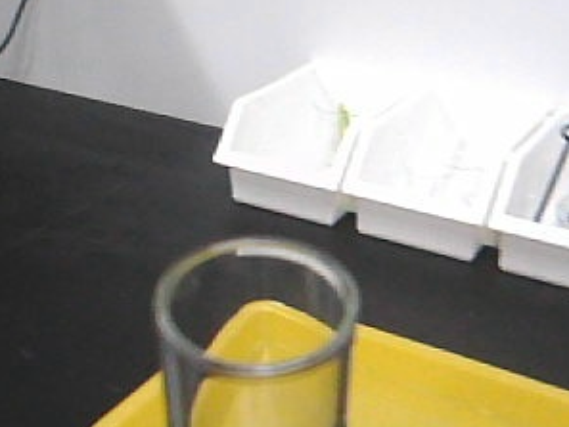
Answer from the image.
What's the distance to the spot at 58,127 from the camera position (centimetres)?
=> 131.4 centimetres
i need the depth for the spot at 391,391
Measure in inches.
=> 30.2 inches
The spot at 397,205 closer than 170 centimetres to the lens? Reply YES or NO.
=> YES
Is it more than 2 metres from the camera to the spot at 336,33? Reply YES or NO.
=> NO
